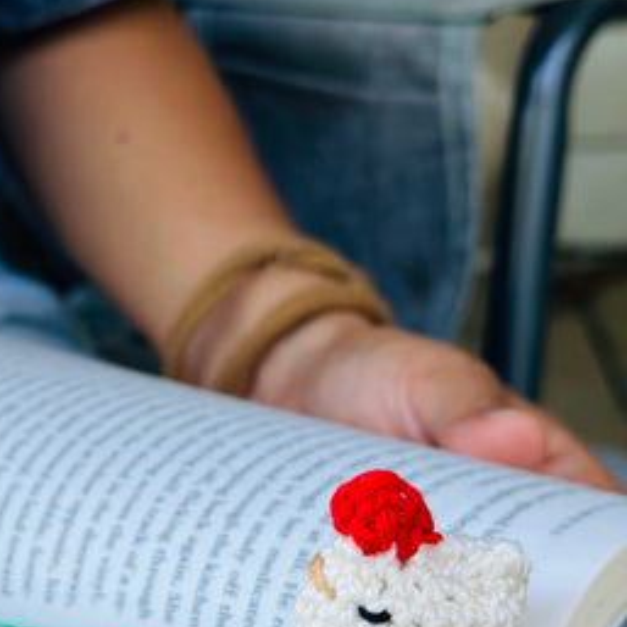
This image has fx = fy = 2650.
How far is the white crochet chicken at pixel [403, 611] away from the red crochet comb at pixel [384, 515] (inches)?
about 0.6 inches

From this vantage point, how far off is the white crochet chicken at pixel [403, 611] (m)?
about 0.411 meters

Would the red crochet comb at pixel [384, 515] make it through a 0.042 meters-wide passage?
yes

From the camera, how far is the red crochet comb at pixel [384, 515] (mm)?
about 407 millimeters

